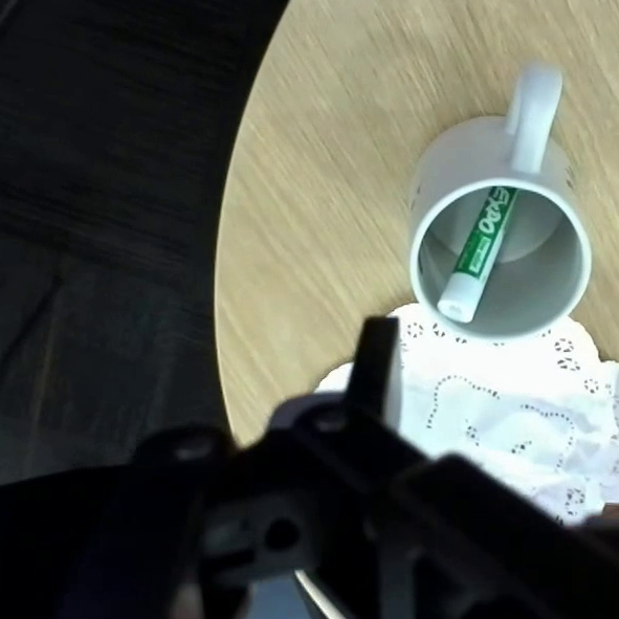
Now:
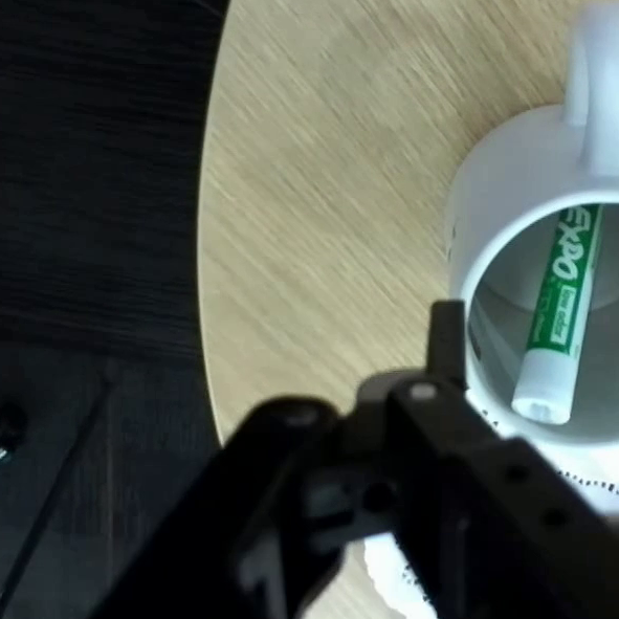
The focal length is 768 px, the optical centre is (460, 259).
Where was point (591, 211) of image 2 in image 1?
[510, 191]
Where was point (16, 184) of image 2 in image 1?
[6, 79]
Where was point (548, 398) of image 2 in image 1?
[461, 302]
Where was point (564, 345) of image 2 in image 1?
[476, 273]
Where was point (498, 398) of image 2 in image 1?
[429, 300]
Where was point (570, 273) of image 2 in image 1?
[489, 230]
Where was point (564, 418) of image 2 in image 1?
[468, 318]
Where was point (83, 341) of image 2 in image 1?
[43, 236]
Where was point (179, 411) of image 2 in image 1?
[123, 315]
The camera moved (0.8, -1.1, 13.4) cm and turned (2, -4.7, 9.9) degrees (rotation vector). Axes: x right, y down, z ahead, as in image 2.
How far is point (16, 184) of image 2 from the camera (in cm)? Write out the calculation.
Same point in image 1: (6, 79)
Lens distortion: small
Corrected for the turn = (6, 79) rotated by (-2, 4.7, -9.9) degrees = (69, 185)
Disparity in x = 69 − 16 = 53 px
Pixels from centre = 69 − 460 = -391 px
Depth = (focal length × move right − pixels from centre × move ahead) ÷ disparity = (768 × 0.8 − (-391) × 13.4) ÷ 53 = (614.4 − (-5239.4)) ÷ 53 = 5853.8 ÷ 53 = 110.4 cm
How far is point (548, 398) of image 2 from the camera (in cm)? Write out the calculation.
Same point in image 1: (461, 302)
Lens distortion: small
Corrected for the turn = (461, 302) rotated by (-2, 4.7, -9.9) degrees = (534, 323)
Disparity in y = 323 − 398 = -75 px
Pixels from centre = 323 − 259 = 64 px
Depth = (focal length × move down − pixels from centre × move ahead) ÷ disparity = (768 × (-1.1) − 64 × 13.4) ÷ (-75) = (-844.8 − 857.6) ÷ (-75) = -1702.4 ÷ (-75) = 22.7 cm
